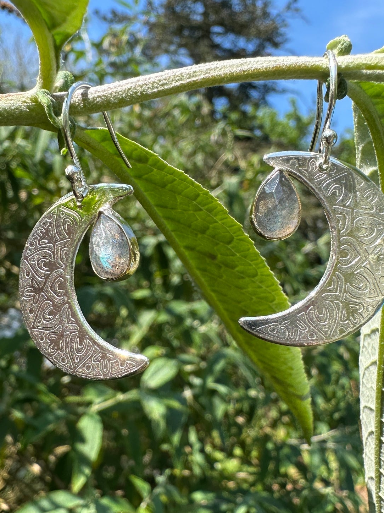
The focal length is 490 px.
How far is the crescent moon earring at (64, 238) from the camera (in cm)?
6.7
